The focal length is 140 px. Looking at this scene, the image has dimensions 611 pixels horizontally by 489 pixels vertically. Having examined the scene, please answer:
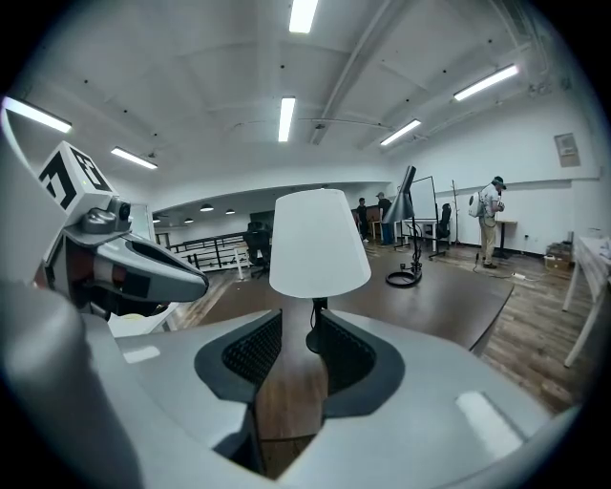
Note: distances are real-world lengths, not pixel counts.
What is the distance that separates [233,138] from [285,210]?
3.829m

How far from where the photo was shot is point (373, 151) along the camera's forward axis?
3899 mm

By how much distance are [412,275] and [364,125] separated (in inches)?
151.89

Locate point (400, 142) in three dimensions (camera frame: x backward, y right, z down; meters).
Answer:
(-3.234, 2.758, -2.823)

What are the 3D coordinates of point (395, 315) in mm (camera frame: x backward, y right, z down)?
(-359, 270, 221)

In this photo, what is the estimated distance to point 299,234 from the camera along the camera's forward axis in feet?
0.760

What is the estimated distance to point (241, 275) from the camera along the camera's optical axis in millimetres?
2877

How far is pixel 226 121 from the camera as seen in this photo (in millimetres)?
2197

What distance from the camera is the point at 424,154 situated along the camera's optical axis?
2.795 metres

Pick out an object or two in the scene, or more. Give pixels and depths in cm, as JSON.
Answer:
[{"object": "lamp", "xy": [318, 242], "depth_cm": 22.5}]

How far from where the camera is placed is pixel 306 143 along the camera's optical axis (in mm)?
3509

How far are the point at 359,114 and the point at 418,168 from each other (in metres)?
2.187

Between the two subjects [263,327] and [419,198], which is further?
[419,198]

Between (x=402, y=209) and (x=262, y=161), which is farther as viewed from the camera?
(x=262, y=161)

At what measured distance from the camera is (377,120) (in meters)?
2.631

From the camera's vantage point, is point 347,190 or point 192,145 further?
point 347,190

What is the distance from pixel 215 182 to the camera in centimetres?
326.6

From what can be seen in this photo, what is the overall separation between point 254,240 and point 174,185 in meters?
3.060
